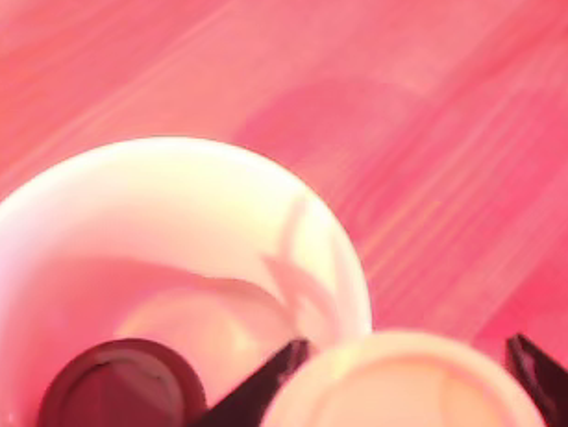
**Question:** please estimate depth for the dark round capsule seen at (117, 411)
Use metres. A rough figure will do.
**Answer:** 0.19 metres

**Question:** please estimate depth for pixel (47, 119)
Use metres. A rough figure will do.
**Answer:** 0.27 metres

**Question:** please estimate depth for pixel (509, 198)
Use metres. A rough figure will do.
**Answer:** 0.25 metres

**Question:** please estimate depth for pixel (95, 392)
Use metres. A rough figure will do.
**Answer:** 0.19 metres

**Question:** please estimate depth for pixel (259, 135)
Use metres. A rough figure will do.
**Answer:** 0.27 metres

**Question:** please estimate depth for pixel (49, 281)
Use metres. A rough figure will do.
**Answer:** 0.19 metres

